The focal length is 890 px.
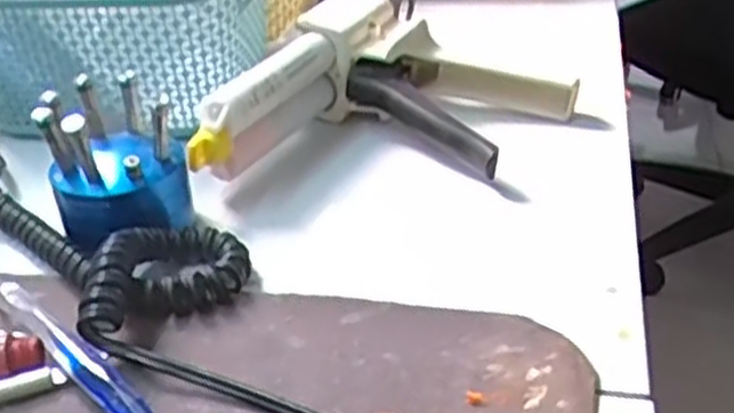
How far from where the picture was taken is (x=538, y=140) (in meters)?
0.500

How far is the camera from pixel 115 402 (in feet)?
0.979

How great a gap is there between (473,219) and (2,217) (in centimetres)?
22.7

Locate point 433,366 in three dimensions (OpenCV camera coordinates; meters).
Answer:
(0.024, 0.058, 0.321)

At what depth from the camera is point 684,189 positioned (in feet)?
5.470

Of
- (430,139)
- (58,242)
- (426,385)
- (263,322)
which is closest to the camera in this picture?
(426,385)

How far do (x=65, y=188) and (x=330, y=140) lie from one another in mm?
162

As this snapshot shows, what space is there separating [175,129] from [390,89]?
0.389 feet

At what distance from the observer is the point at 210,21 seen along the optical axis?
0.456 m

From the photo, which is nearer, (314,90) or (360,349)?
(360,349)

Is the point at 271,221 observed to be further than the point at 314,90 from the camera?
No

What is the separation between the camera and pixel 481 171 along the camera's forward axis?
43.1 centimetres

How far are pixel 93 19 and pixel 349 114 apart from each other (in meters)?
0.144

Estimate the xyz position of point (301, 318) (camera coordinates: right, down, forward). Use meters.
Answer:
(-0.025, 0.044, 0.348)

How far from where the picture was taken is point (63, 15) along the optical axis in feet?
1.495

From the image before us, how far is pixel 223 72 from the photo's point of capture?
477 mm

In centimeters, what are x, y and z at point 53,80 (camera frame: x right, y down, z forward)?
(-16.6, -6.7, 47.7)

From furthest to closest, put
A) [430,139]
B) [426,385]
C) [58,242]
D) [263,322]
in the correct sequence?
1. [430,139]
2. [58,242]
3. [263,322]
4. [426,385]

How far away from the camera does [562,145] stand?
49.4 cm

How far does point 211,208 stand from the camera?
17.13 inches

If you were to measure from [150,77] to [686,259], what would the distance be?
126.1cm

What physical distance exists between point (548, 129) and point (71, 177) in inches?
9.89

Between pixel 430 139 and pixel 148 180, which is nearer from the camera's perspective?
pixel 148 180
